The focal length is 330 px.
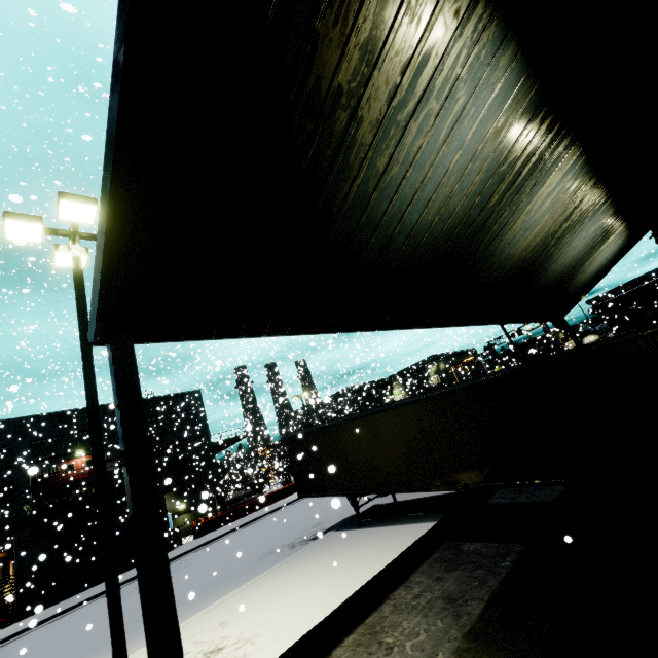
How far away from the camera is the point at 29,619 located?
19266 millimetres

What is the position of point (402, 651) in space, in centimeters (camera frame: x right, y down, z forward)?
(132, 577, 589)

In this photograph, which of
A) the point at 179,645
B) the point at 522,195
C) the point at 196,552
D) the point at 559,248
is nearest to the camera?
the point at 179,645

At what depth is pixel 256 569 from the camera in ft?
43.0

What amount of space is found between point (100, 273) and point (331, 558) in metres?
10.3

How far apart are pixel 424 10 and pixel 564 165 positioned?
617 centimetres

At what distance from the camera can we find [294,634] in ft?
21.3

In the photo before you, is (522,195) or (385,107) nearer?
(385,107)

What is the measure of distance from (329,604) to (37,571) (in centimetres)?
2543

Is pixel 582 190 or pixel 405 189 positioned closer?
pixel 405 189

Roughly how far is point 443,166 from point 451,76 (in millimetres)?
1310

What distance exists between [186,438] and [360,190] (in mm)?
39797

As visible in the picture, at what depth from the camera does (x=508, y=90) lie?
529cm

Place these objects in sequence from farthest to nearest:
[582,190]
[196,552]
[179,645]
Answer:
1. [196,552]
2. [582,190]
3. [179,645]

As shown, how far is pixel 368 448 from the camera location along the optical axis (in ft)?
38.7

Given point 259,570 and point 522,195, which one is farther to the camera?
point 259,570

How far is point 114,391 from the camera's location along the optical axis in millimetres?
4000

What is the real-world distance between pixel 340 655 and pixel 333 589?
1.60 m

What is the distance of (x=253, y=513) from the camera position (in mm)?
30219

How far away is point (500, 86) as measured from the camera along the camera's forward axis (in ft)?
16.8

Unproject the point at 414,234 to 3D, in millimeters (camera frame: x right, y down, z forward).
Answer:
(1678, -1838, 6430)

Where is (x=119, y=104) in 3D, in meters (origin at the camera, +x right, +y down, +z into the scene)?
(-1.83, -1.97, 2.88)

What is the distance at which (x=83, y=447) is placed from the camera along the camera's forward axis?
32.0 m
